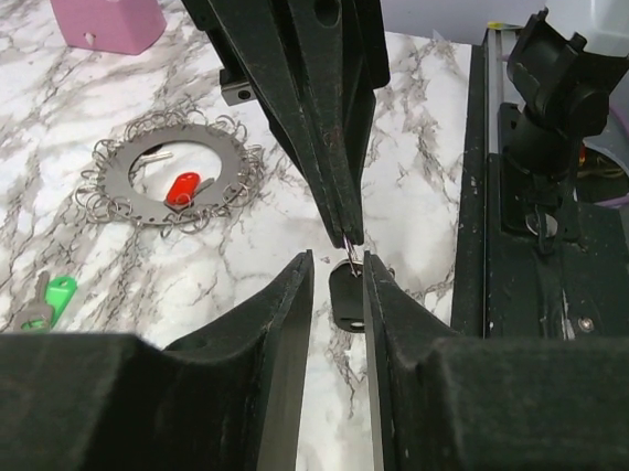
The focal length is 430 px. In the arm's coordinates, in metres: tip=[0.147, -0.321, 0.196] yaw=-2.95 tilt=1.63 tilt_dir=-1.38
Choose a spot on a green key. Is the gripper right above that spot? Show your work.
Green key: at (62, 288)
Where the gripper would land: (335, 428)
Gap right in the picture: about -0.215 m
Gap up in the picture: about 0.096 m
Picture right, in the arm's axes = (cos(yaw), sin(yaw)) = (cos(-2.95), sin(-2.95)) = (-0.982, -0.190)
Picture up, in the arm's axes = (-sin(yaw), cos(yaw)) = (0.190, -0.982)
Move = gap right * picture right + gap up * picture up = -0.215 * (-0.982, -0.190) + 0.096 * (0.190, -0.982) = (0.229, -0.053) m
Target = tip + move = (0.147, -0.321) + (0.229, -0.053) = (0.376, -0.374) m
Distance to move = sqrt(0.229^2 + (-0.053)^2) = 0.235 m
Lined up (within 0.02 m)? 0.235 >= 0.02, so no
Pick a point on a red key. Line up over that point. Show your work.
Red key: at (182, 190)
Where the gripper would land: (335, 428)
Gap right in the picture: about -0.147 m
Gap up in the picture: about 0.198 m
Picture right, in the arm's axes = (cos(yaw), sin(yaw)) = (cos(-2.95), sin(-2.95)) = (-0.982, -0.190)
Picture up, in the arm's axes = (-sin(yaw), cos(yaw)) = (0.190, -0.982)
Move = gap right * picture right + gap up * picture up = -0.147 * (-0.982, -0.190) + 0.198 * (0.190, -0.982) = (0.182, -0.167) m
Target = tip + move = (0.147, -0.321) + (0.182, -0.167) = (0.329, -0.488) m
Distance to move = sqrt(0.182^2 + (-0.167)^2) = 0.247 m
Lined up before the move (within 0.02 m)? 0.247 >= 0.02, so no
